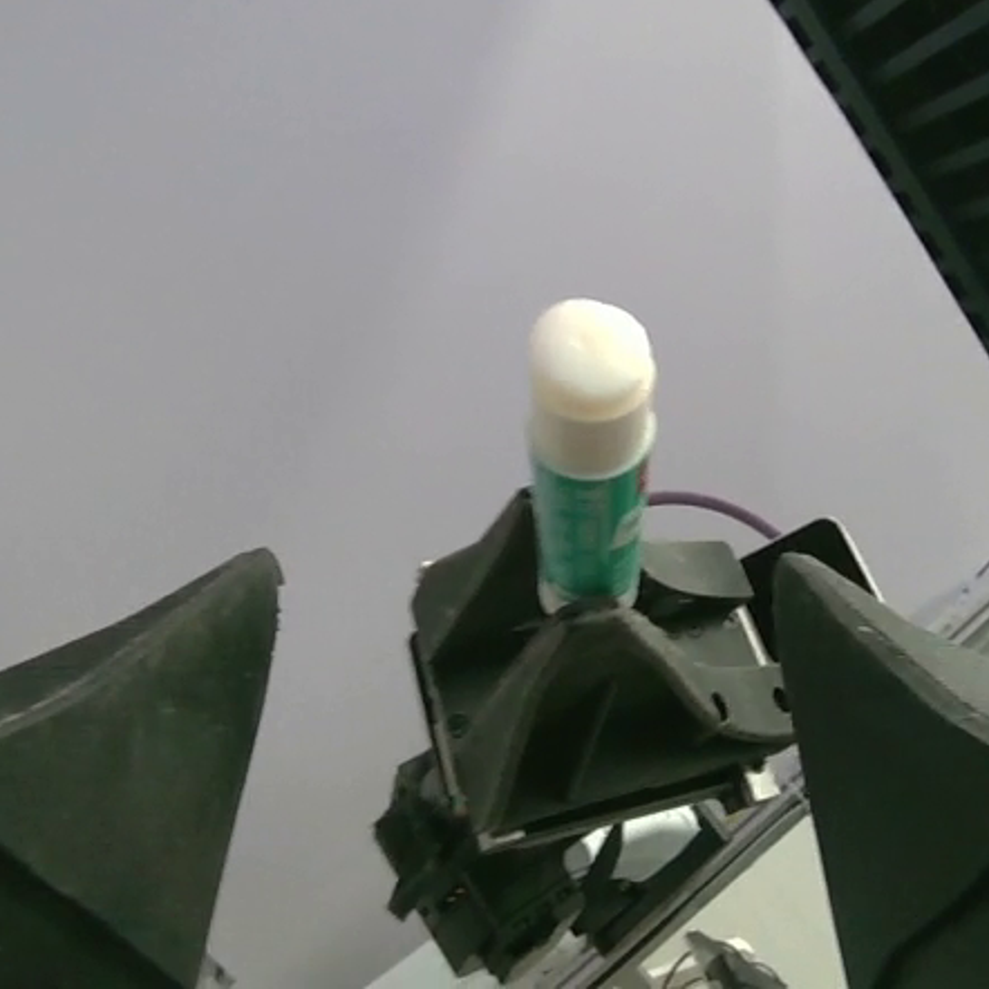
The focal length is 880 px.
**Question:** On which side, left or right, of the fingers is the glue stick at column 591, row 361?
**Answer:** right

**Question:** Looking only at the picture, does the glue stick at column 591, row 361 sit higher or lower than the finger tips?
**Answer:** higher

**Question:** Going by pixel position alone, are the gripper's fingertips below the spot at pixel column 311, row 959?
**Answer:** no

